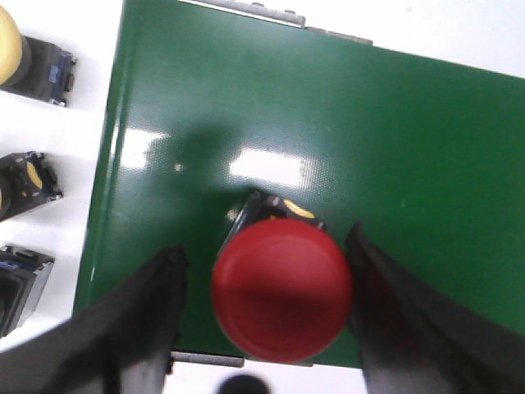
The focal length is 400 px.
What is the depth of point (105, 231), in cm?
17.5
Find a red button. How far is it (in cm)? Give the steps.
Position in the image: (281, 282)
Endpoints: (281, 219), (281, 361)
Span in the image = 361 - 219 = 142 px
Physical span ≈ 3.7 cm
Distance from the camera = focal length * physical span / span in the image = 400 * 3.7 / 142 = 10.4 cm
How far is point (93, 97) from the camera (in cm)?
23.4
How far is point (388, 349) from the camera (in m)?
0.092
